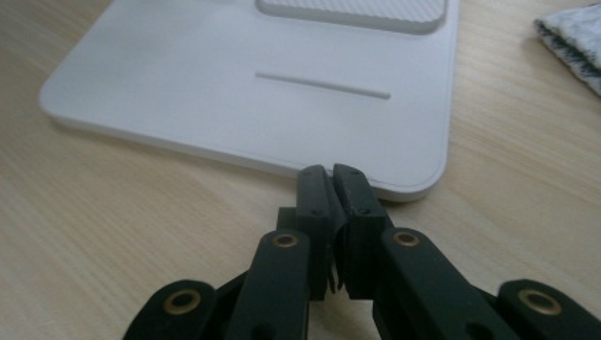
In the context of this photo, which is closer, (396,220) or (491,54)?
(396,220)

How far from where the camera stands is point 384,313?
7.0cm

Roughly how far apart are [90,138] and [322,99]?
4.06 inches

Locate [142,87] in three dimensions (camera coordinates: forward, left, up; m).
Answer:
(0.130, 0.067, 0.035)

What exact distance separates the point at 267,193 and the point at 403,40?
9.1 cm

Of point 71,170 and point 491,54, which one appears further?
point 491,54

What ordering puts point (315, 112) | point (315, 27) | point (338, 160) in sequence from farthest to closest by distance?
point (315, 27)
point (315, 112)
point (338, 160)

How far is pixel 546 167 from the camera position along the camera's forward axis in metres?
0.119

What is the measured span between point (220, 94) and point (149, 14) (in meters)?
0.069

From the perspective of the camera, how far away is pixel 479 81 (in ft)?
0.469

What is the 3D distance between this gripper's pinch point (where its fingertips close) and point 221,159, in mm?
40

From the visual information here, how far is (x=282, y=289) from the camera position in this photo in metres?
0.053

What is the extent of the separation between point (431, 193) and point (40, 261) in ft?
0.472

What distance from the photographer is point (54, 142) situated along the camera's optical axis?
0.135 meters

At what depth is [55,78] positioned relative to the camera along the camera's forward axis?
0.447ft

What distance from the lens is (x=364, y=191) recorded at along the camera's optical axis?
0.081 meters

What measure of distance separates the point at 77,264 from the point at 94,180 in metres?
0.034

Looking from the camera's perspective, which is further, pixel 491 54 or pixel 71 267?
pixel 491 54

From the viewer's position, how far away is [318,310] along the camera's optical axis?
0.097 metres

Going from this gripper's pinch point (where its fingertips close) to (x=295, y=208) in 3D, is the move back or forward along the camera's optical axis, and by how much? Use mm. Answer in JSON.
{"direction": "back", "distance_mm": 29}

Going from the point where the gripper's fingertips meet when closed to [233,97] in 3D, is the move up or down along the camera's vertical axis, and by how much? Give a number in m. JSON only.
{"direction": "up", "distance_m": 0.036}

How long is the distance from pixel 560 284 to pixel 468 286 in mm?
72

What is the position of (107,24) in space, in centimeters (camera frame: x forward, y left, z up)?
(15.2, 9.6, 7.2)

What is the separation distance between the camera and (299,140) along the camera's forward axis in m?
0.113

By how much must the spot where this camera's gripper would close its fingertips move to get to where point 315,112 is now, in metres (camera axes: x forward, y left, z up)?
(0.006, 0.003, 0.029)

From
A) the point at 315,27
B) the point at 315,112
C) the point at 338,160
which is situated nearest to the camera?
the point at 338,160

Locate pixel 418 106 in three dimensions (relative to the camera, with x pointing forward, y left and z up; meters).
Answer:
(0.120, -0.046, 0.024)
